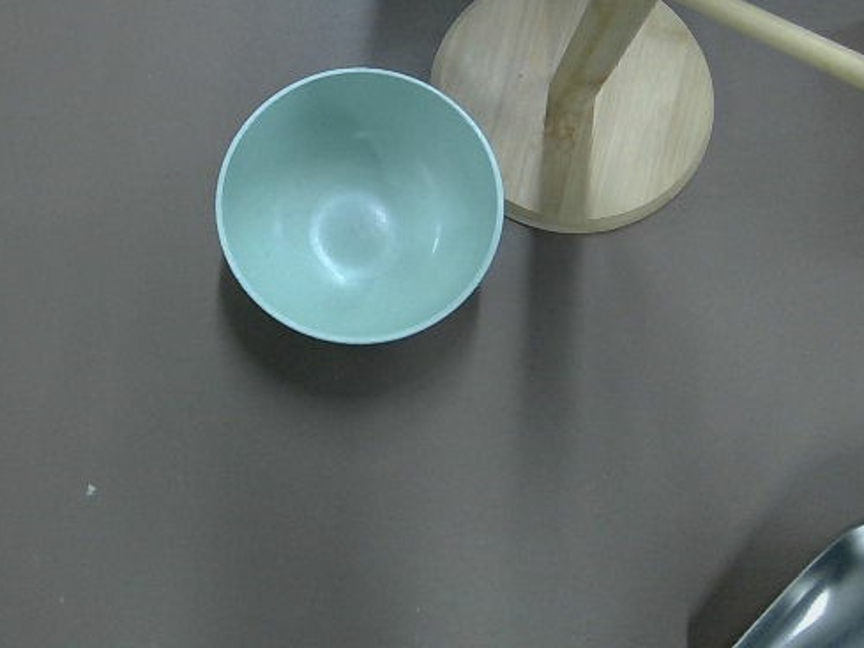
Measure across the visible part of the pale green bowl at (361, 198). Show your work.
Physical size ~ 13.4 cm
Edges: (216, 206), (502, 206)
Size in the image = 502 - 216 = 286 px
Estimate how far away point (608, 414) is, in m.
0.41
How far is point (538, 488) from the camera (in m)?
0.40
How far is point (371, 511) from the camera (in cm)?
40.1
